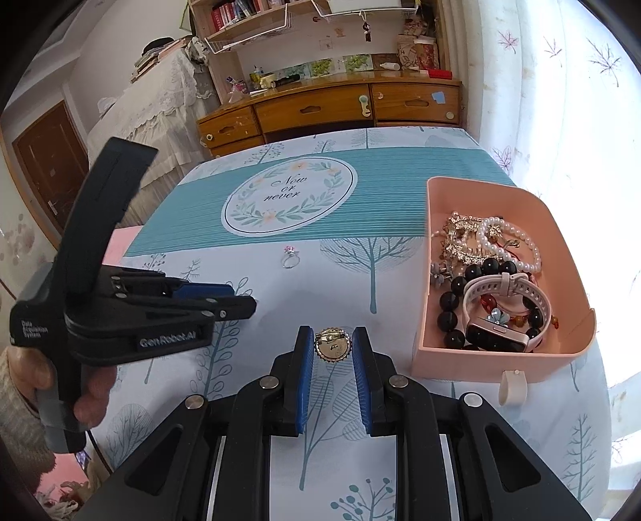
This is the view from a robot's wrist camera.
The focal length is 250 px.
(1) Report the depth value at point (356, 431).
Solution: 0.135 metres
(2) Please determine how far apart point (216, 429) and point (301, 256) are.
Solution: 0.195 metres
(3) Determine whether point (459, 293) is located at a distance greater than 0.1 metres from the camera. Answer yes or no.
Solution: Yes
(4) How far is point (507, 297) from where the picture was taken?
Solution: 0.154 metres
(5) Calculate the distance from point (482, 128) to point (507, 297).
Solution: 0.627 metres
(6) Which is closer to the camera if you compare point (316, 165) and point (482, 128)?
Solution: Point (316, 165)
(7) Between point (216, 429) and point (301, 256), which is nearer the lens?
Solution: Point (216, 429)
